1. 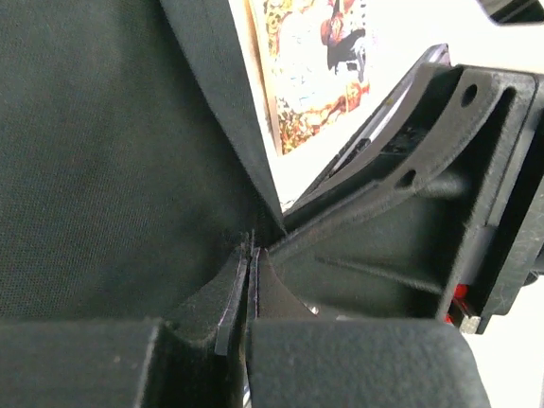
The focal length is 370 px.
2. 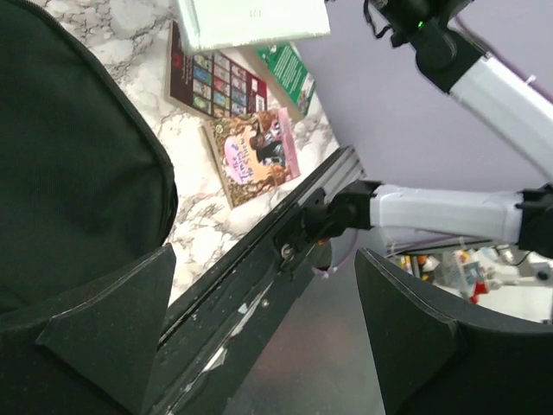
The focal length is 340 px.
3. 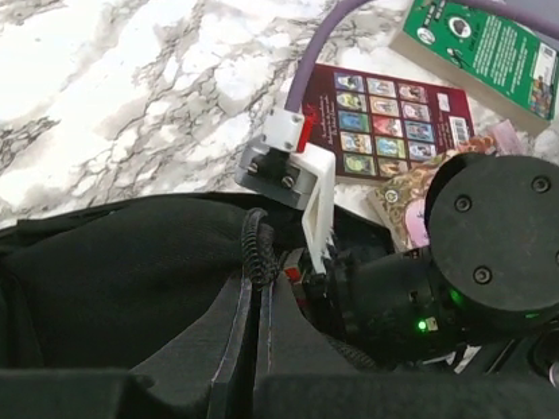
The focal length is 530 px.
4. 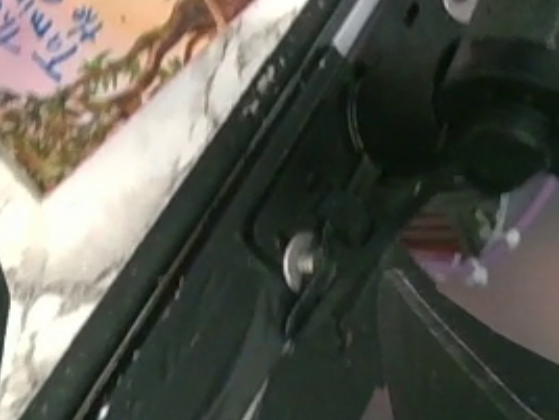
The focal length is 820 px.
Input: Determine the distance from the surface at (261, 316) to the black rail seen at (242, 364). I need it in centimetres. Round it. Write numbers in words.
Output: Two centimetres.
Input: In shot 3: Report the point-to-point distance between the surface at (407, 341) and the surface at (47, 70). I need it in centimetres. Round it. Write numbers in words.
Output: Thirty-seven centimetres.
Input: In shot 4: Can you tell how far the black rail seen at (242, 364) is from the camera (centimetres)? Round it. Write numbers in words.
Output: Thirty-seven centimetres.
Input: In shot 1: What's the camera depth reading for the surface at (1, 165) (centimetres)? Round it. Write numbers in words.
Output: Fourteen centimetres.
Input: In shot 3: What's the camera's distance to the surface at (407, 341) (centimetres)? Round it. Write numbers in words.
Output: Twenty-four centimetres.
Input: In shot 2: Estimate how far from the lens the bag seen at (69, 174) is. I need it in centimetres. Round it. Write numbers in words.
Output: Twenty-eight centimetres.
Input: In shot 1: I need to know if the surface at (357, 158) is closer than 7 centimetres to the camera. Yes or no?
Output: No.
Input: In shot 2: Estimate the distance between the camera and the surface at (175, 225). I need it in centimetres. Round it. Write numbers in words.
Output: Forty-two centimetres.
